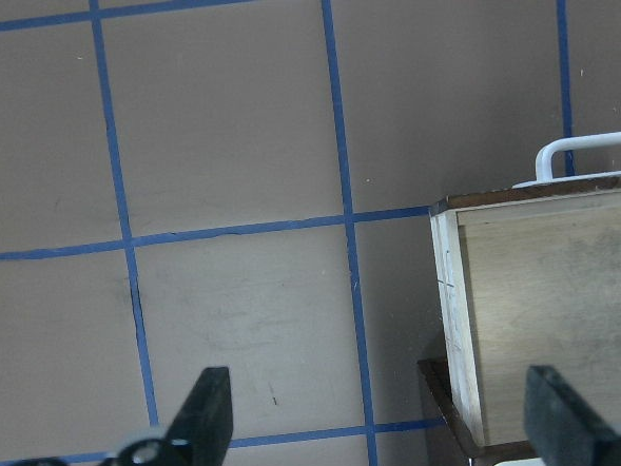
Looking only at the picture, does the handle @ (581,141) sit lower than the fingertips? no
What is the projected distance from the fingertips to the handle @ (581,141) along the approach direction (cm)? 23.7 centimetres
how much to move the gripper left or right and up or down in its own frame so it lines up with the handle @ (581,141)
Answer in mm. right: 164 millimetres / up: 76 millimetres
